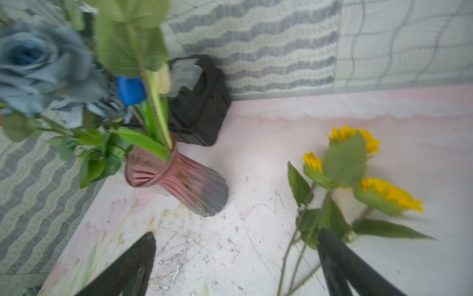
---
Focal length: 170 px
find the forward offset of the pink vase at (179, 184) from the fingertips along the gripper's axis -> Measured along the approach axis, the fingertips are short of the pink vase at (179, 184) by 6.9 inches.
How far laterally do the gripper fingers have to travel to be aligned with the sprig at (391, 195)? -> The left-right offset of the sprig at (391, 195) with respect to the end effector is 9.1 inches right.
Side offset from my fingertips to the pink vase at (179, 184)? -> Measured sideways from the fingers, the position of the pink vase at (179, 184) is 4.0 inches left.
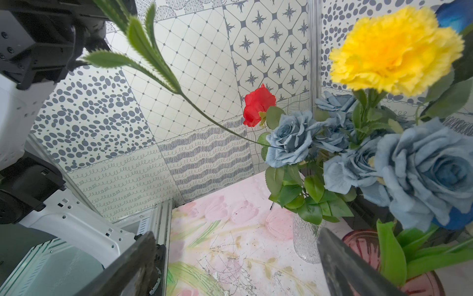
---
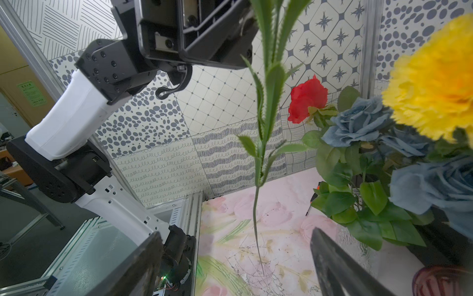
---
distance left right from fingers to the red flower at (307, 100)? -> The left-right offset of the red flower at (307, 100) with respect to the end effector is 5.2 inches right.
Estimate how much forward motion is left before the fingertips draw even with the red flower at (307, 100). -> Along the gripper's pointing direction, the red flower at (307, 100) lies ahead of the fingertips by 9.6 inches.
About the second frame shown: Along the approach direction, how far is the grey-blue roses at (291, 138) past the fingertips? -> The forward offset of the grey-blue roses at (291, 138) from the gripper's fingertips along the gripper's axis is 6.9 inches.
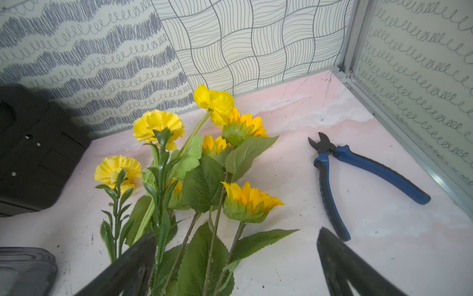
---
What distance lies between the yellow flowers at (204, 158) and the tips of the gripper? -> Distance from the claw tips to the yellow flowers at (204, 158) is estimated at 6.3 inches.
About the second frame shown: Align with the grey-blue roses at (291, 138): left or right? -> To center on the grey-blue roses at (291, 138), the arm must translate right.
